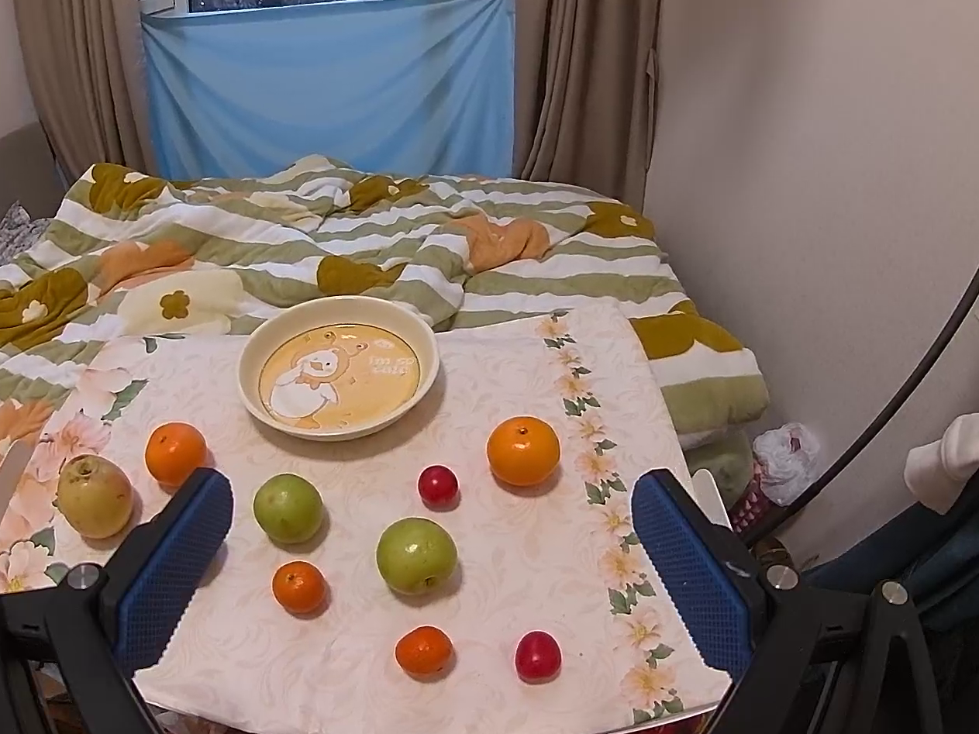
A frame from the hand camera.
the orange at (525, 452) width, estimated ... 0.06 m
nearest to cam (the green striped quilt at (142, 256)|the small red fruit at (538, 658)) ... the small red fruit
